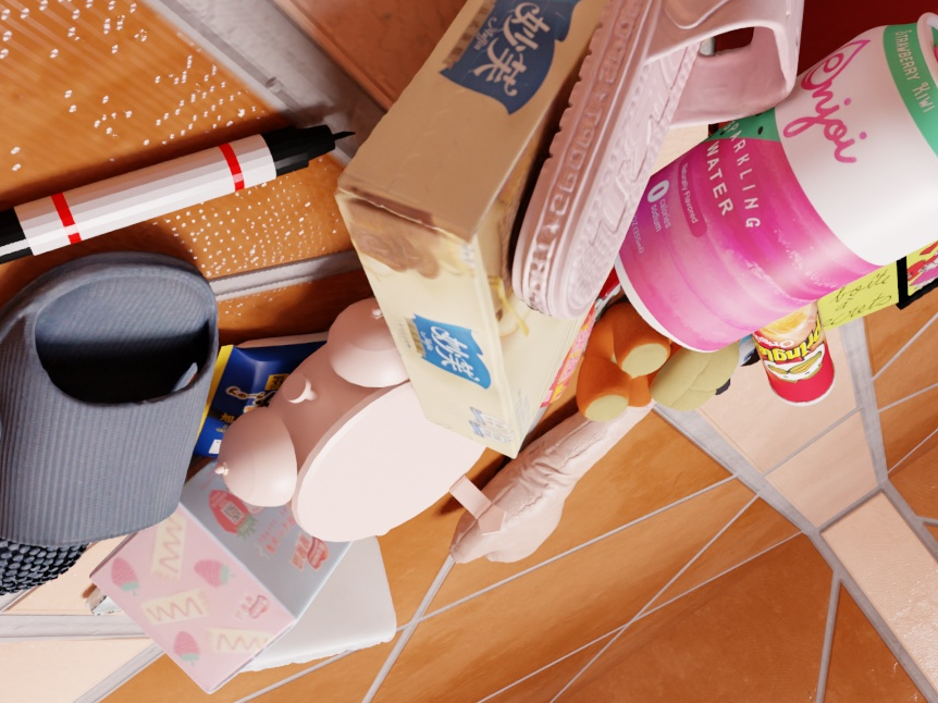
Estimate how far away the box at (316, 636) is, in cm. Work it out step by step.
Opposite edges: (88, 608), (382, 556)
Physical span ≈ 21.1 cm
Span in the image = sqrt((382 - 88)^2 + (608 - 556)^2) = 299 px
Focal length ≈ 1000 px
Depth = focal length * physical span / span in the image = 1000 * 21.1 / 299 = 70.6 cm
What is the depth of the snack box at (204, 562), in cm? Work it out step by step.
Opposite edges: (286, 507), (154, 641)
Physical span ≈ 10.7 cm
Span in the image = sqrt((286 - 154)^2 + (641 - 507)^2) = 188 px
Depth = focal length * physical span / span in the image = 1000 * 10.7 / 188 = 56.9 cm
